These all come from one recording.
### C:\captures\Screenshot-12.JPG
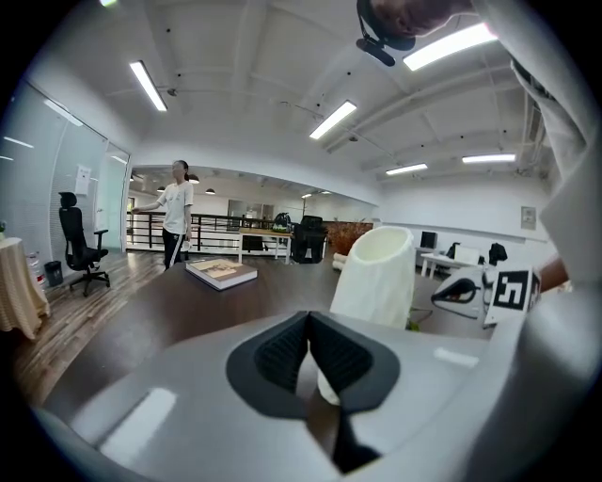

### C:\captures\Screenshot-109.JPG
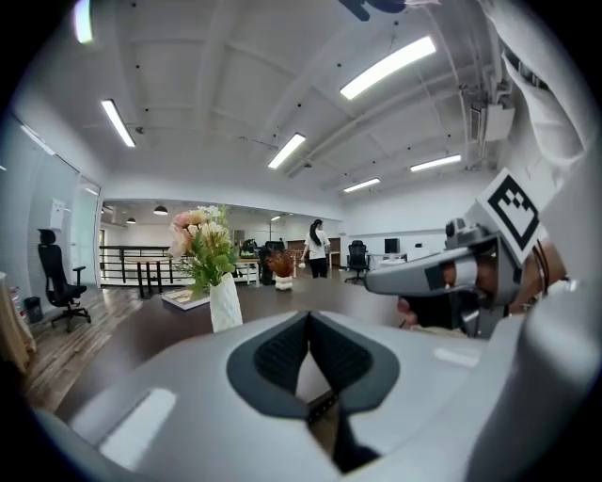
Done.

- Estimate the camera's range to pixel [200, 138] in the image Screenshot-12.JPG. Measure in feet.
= 7.9
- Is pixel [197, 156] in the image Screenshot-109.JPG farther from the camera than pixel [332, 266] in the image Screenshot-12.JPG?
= yes
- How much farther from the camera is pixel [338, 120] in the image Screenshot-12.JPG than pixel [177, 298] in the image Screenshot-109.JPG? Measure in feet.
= 4.5
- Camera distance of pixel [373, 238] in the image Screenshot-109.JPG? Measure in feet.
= 16.1
